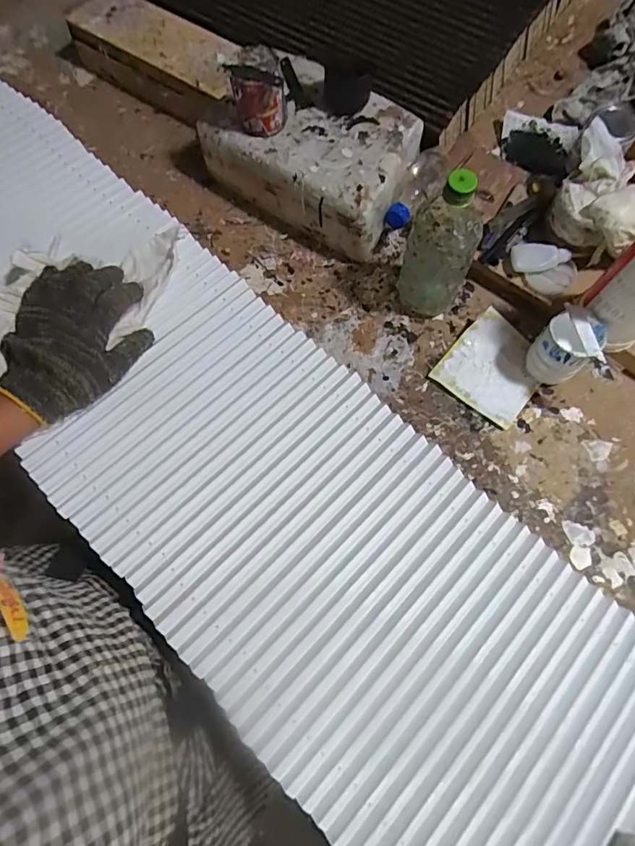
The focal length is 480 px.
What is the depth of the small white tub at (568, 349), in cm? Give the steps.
Edges: (531, 377), (594, 317)
Actual size ≈ 10.4 cm
Size in pixels = √((594 - 531)² + (377 - 317)²) = 87 px
Distance = focal length × actual size / size in pixels = 480 × 10.4 / 87 = 57.4 cm
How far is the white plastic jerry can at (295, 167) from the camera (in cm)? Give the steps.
Edges: (196, 131), (422, 131)
Actual size ≈ 30.7 cm
Size in pixels = 422 - 196 = 226 px
Distance = focal length × actual size / size in pixels = 480 × 30.7 / 226 = 65.2 cm
